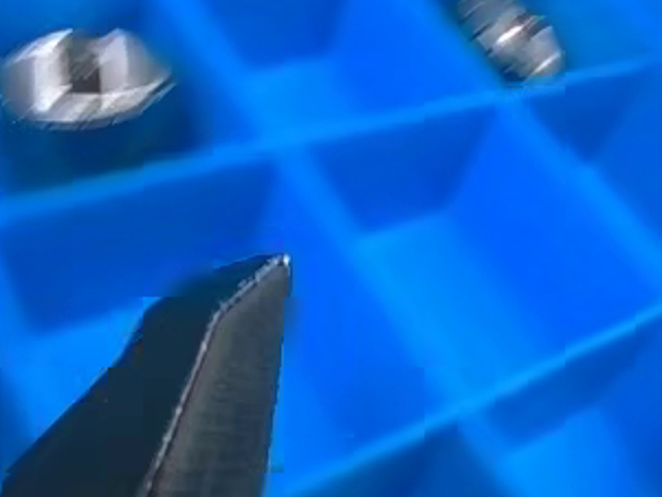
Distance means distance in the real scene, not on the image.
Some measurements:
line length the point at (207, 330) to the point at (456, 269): 114 millimetres.
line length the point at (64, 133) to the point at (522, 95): 91 millimetres.
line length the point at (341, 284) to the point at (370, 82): 79 millimetres.
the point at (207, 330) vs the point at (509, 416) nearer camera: The point at (207, 330).
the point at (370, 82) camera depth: 210 millimetres.
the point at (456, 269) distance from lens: 187 millimetres.
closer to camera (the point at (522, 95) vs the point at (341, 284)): The point at (341, 284).
